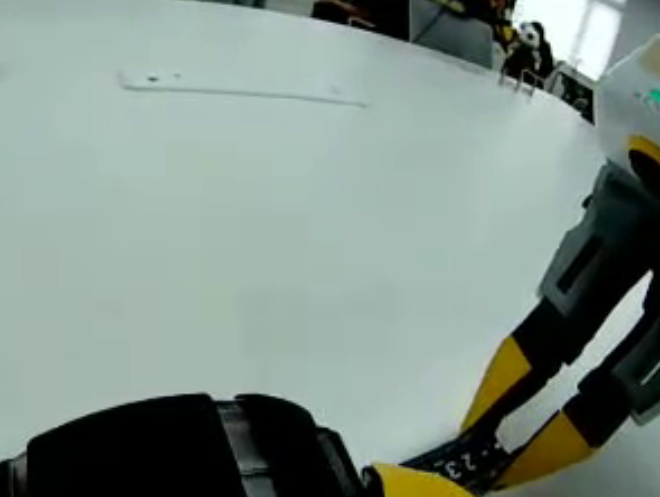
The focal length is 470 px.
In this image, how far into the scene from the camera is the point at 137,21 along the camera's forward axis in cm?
65.2

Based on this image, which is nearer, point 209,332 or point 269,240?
point 209,332

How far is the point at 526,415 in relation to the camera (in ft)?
0.769

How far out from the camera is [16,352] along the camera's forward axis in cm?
15.5

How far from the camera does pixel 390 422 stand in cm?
20.1

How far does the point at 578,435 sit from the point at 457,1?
1.512m

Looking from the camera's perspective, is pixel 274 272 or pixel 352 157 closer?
pixel 274 272

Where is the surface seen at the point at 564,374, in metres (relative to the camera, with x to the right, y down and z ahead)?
(0.158, 0.077, 0.275)

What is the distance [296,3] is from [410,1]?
95.03 inches

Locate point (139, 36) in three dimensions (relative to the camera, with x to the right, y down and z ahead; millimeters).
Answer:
(-246, -298, 571)

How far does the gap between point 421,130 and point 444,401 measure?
1.340 ft

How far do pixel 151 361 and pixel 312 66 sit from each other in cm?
57.7

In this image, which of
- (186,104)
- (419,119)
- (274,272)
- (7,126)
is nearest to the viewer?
(274,272)

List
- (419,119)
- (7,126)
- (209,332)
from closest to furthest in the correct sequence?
1. (209,332)
2. (7,126)
3. (419,119)

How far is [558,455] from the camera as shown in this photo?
0.531 ft

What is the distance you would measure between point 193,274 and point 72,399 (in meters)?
0.094

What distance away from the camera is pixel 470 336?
0.269 meters

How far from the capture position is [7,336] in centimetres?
15.9

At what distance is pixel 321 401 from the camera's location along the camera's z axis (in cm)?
19.7

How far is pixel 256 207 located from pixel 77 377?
167mm

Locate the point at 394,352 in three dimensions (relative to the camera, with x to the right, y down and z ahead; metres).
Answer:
(0.035, 0.052, 0.237)

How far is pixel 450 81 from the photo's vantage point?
3.148 feet

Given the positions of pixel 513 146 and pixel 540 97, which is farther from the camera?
pixel 540 97
